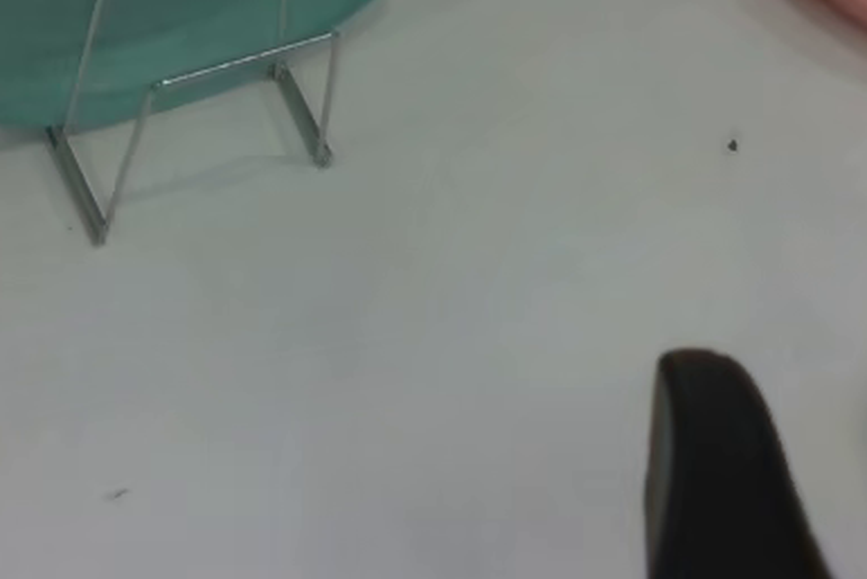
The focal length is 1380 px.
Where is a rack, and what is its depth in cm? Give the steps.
Location: (100, 210)
Edge pixels: (46, 131), (339, 29)
Size in the image = sqrt((339 - 46)**2 + (131 - 29)**2) = 310 px
Actual size ~ 10.8 cm
Distance = focal length * actual size / size in the image = 1380 * 10.8 / 310 = 48.1 cm
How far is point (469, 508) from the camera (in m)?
0.460
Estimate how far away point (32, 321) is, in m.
0.452
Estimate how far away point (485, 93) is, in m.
0.526
